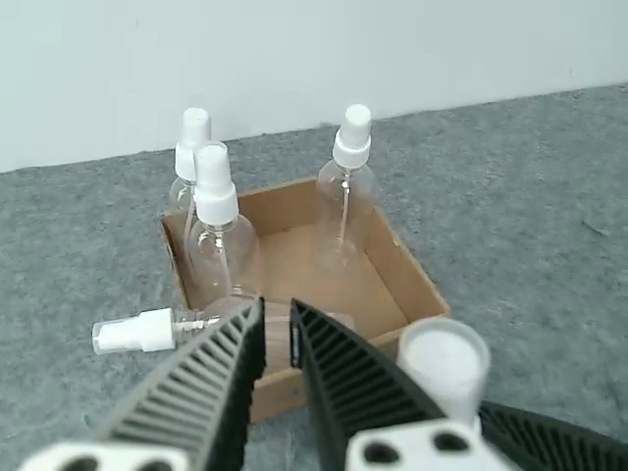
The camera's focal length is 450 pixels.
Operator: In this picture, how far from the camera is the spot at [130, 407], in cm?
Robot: ~8.6 cm.
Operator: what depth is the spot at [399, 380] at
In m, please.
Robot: ~0.095 m.
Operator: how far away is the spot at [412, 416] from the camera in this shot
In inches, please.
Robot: ~3.4 in.
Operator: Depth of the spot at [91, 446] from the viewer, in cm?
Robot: ~7.5 cm.
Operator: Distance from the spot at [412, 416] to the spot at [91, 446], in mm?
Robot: ~57 mm.
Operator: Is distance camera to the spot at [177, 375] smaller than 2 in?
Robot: No.
